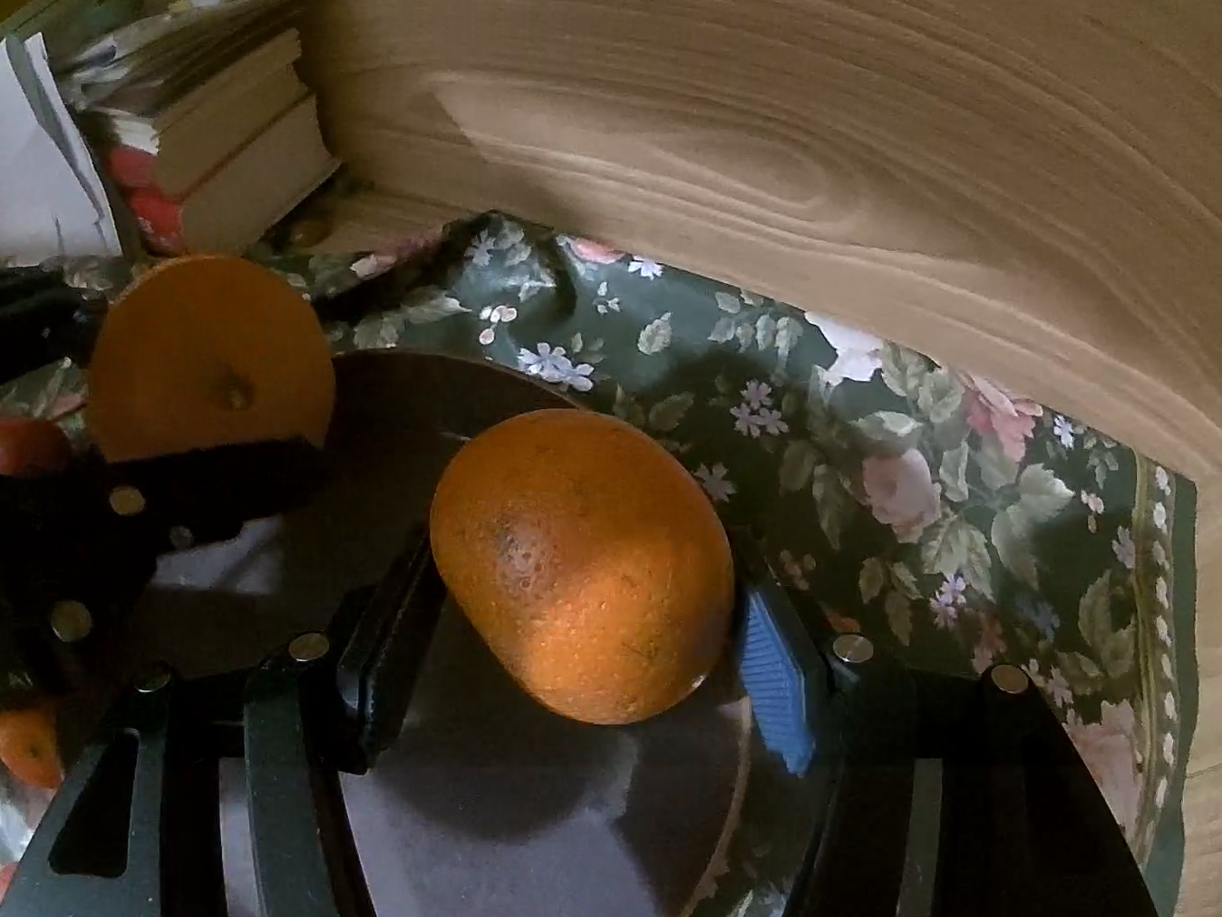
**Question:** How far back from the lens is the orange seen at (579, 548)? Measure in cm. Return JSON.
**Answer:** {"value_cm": 8.2}

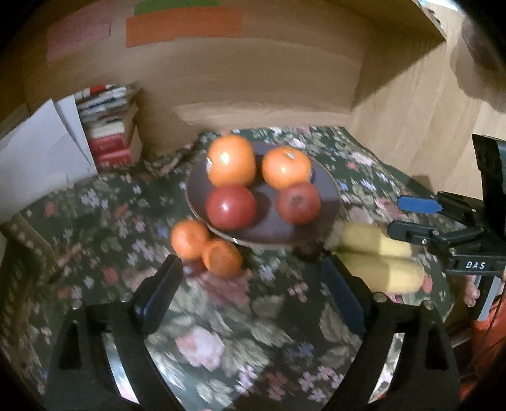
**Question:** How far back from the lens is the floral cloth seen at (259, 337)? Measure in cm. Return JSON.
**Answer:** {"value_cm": 12.7}

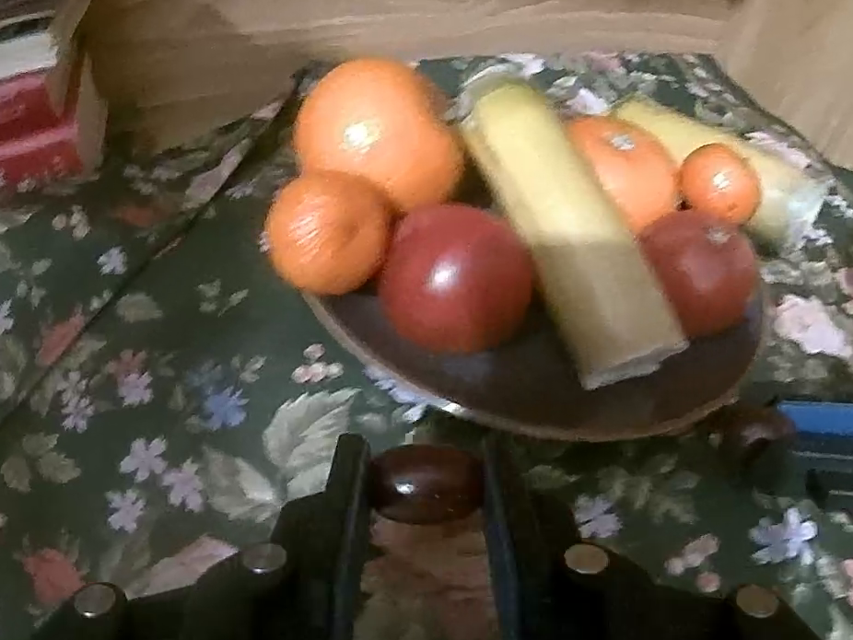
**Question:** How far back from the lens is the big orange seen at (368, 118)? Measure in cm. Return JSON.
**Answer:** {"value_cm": 17.8}

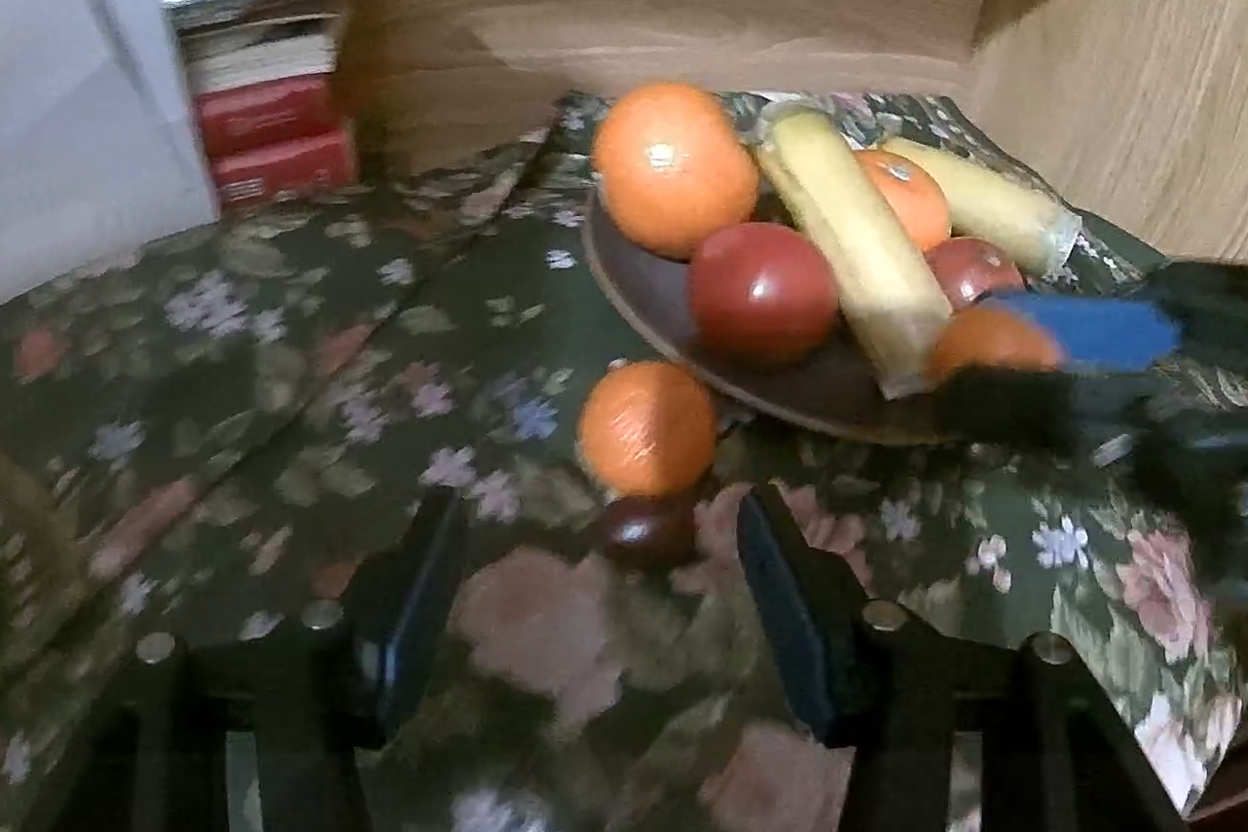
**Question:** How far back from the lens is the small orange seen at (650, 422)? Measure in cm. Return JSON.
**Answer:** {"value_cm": 15.1}

